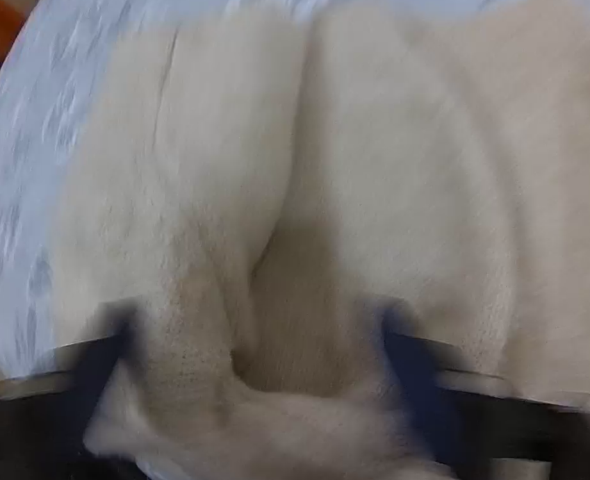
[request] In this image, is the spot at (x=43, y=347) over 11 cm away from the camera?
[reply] Yes
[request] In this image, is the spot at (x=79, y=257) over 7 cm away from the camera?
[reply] Yes
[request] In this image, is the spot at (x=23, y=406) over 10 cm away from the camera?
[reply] No
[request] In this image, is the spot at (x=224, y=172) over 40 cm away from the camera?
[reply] No
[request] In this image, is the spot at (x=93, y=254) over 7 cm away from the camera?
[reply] Yes
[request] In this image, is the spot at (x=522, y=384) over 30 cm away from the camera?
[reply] No
